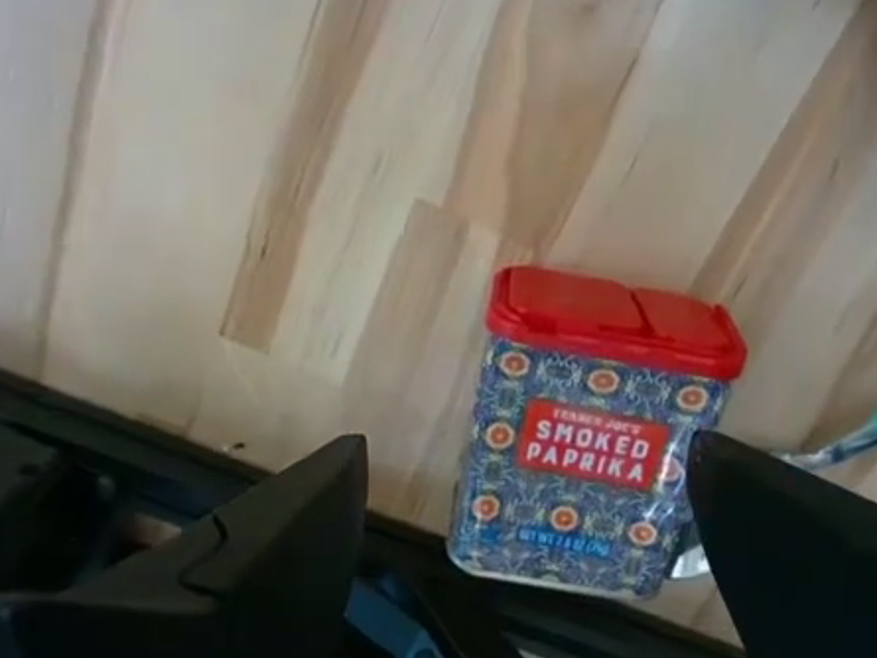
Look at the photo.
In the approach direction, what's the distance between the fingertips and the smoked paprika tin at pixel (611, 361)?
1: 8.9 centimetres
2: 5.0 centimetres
2: 5.0 centimetres

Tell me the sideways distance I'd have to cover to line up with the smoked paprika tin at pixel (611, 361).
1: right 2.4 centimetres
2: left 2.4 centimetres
1: right 2.4 centimetres

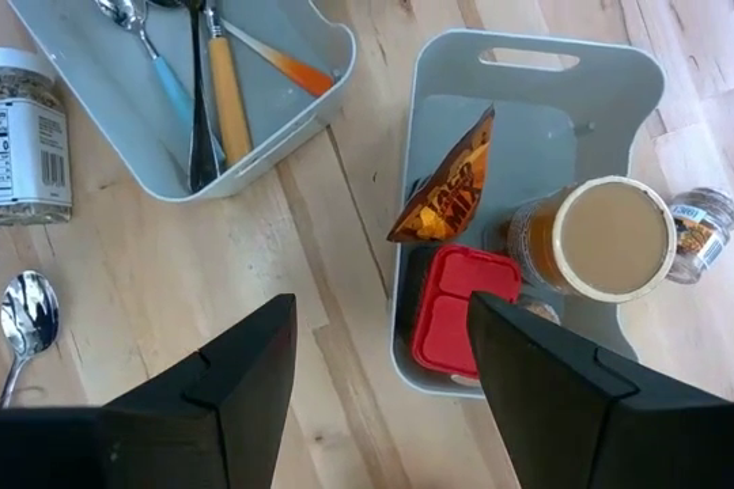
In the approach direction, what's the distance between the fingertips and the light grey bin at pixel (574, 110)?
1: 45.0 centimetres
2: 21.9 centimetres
2: 21.9 centimetres

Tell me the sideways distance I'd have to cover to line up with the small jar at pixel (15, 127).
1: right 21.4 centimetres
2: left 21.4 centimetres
2: left 21.4 centimetres

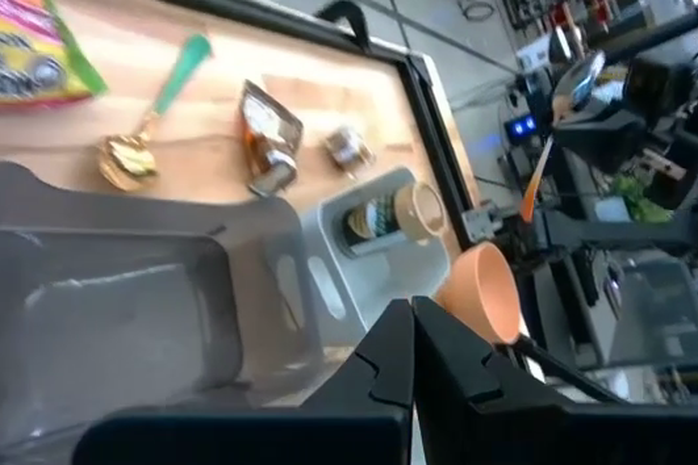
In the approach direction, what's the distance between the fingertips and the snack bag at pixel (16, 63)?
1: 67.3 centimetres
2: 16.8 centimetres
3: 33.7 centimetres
2: 16.8 centimetres

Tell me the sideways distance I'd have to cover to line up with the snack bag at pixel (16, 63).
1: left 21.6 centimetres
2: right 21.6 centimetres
1: left 21.6 centimetres

